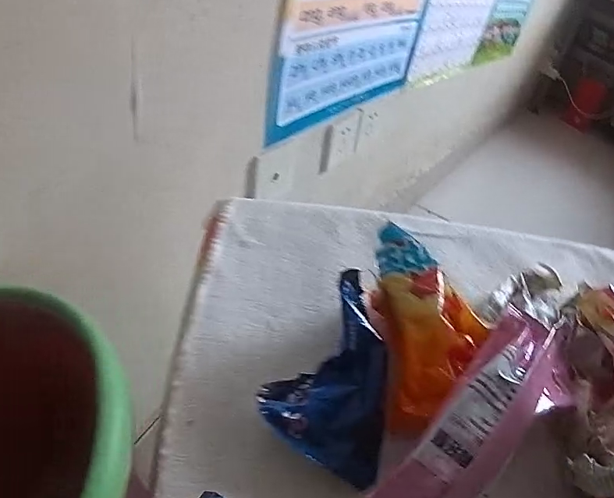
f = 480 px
Prompt: Which is nearer to the camera, would you say: pixel <406, 104> or pixel <590, 185>?
Options: pixel <590, 185> | pixel <406, 104>
Response: pixel <406, 104>

Prompt: Which of these is closer to the viewer: pixel <69, 463> or pixel <482, 222>?
Options: pixel <482, 222> | pixel <69, 463>
Response: pixel <69, 463>

Prompt: Tell me: pixel <388, 281> or pixel <94, 422>, which is nearer the camera?
Options: pixel <388, 281> | pixel <94, 422>
Response: pixel <94, 422>

Prompt: how far away is pixel <460, 280> from the camera in this shot
Options: 8.4 cm | 36.5 cm | 17.5 cm | 4.0 cm
Response: 36.5 cm

Prompt: how far away is pixel <388, 281> from pixel <406, 104>
Options: 72.7 cm | 150.0 cm
Response: 72.7 cm

Prompt: What's the length of the vector from pixel <69, 463> to pixel <460, 280>?
Options: 36.0 cm | 21.3 cm
Response: 36.0 cm

